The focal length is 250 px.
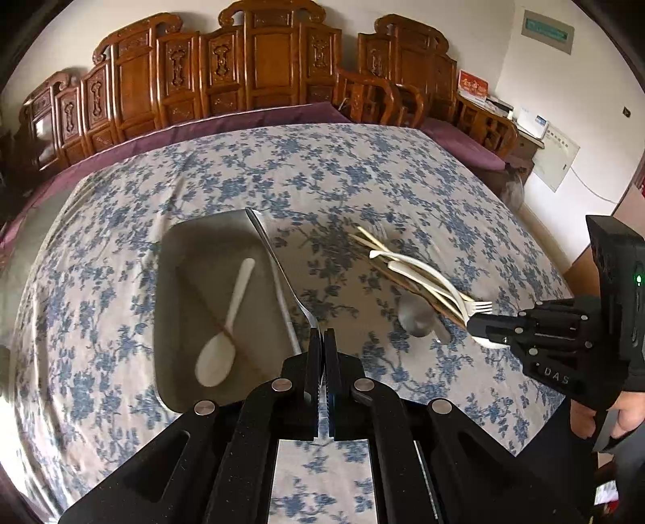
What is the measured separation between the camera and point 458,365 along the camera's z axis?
0.774ft

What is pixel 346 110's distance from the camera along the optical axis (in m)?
0.974

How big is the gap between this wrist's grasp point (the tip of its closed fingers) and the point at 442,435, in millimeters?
85

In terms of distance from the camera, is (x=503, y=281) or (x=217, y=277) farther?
(x=503, y=281)

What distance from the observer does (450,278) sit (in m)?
0.310

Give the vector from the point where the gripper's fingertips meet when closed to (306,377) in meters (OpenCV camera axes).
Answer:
(-0.006, 0.003, -0.045)

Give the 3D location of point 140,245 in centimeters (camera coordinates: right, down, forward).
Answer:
(-27.2, -4.3, 29.6)

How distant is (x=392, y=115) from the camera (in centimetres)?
69.4

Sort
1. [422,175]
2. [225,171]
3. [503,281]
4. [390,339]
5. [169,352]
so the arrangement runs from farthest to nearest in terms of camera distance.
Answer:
[422,175] > [225,171] > [503,281] > [390,339] > [169,352]

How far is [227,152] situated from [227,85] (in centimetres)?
80.0

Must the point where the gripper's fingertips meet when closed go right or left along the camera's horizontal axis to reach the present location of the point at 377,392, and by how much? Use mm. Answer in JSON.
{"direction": "right", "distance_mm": 18}

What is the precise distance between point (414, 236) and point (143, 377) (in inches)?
15.71

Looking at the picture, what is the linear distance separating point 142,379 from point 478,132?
1.706m

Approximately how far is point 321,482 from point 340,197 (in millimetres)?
384

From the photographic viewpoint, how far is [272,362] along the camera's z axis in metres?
0.226

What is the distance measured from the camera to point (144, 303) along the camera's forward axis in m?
0.244

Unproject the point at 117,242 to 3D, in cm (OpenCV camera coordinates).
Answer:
(-32.8, -5.1, 29.5)

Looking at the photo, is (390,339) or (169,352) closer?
(169,352)

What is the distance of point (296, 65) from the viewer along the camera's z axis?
89.1 cm

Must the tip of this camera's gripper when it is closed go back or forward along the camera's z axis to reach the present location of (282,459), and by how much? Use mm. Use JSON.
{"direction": "forward", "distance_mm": 41}

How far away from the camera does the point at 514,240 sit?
38.8 centimetres

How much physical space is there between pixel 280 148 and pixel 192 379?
472mm

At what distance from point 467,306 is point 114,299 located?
0.464 metres

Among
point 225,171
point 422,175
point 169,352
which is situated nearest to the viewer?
point 169,352

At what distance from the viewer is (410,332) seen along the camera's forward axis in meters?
0.258

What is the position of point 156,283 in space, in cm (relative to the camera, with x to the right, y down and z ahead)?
(-16.0, 0.9, 20.1)

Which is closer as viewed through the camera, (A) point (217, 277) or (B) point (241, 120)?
(A) point (217, 277)
